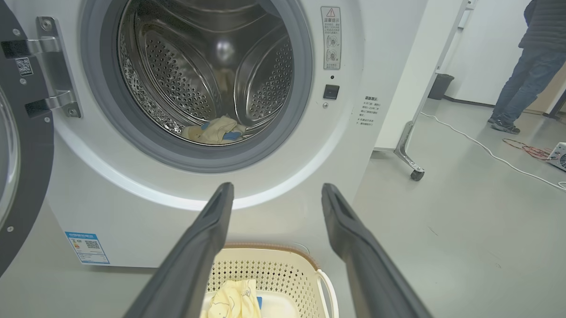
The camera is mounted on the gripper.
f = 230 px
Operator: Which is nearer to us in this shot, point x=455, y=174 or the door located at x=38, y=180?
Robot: The door located at x=38, y=180.
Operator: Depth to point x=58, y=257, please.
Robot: 528 mm.
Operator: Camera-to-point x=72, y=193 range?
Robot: 395 mm.
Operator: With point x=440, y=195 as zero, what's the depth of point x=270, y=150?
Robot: -633 mm.
